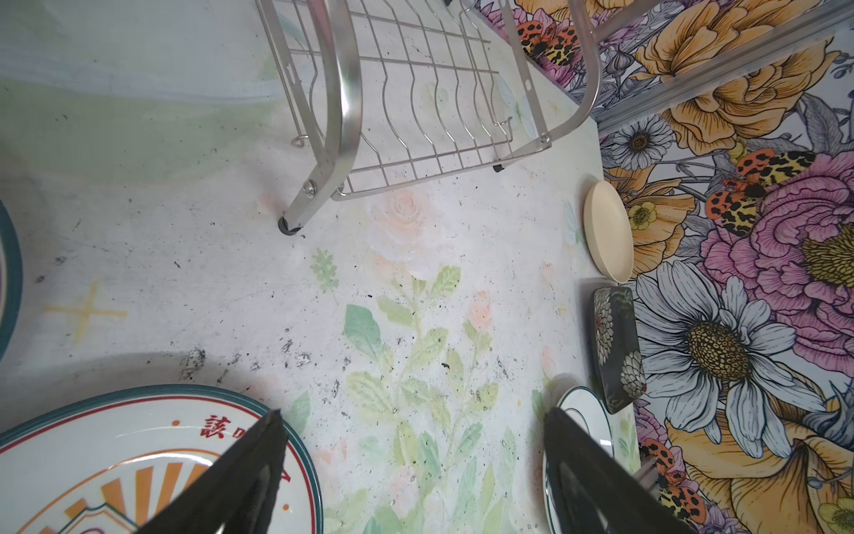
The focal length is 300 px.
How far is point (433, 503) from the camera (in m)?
0.287
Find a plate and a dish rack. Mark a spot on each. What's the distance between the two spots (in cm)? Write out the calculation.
Plate: pixel (606, 221), depth: about 62.6 cm
Dish rack: pixel (401, 69), depth: about 34.8 cm
Gap in the image plane: about 43.5 cm
Depth gap = 62.6 - 34.8 = 27.8 cm
Total distance = sqrt(gap in the image plane^2 + depth gap^2) = sqrt(43.5^2 + 27.8^2) = 51.6 cm
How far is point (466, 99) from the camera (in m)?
0.415
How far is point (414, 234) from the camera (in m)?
0.322
